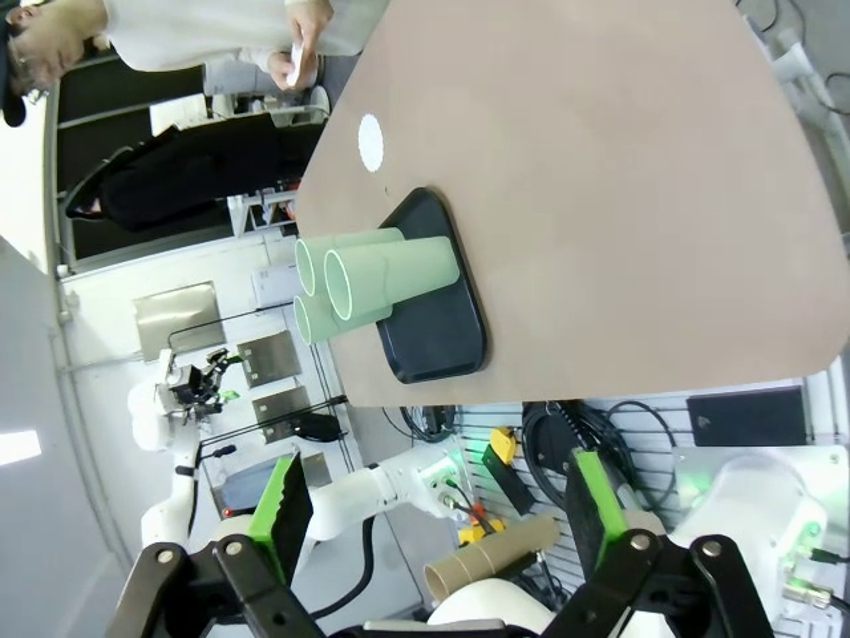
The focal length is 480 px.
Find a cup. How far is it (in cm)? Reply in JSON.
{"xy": [369, 278], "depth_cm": 54.7}
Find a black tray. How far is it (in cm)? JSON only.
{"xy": [434, 335], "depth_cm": 72.9}
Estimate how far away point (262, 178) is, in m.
2.41
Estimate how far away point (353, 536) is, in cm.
426.0
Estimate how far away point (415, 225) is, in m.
0.69
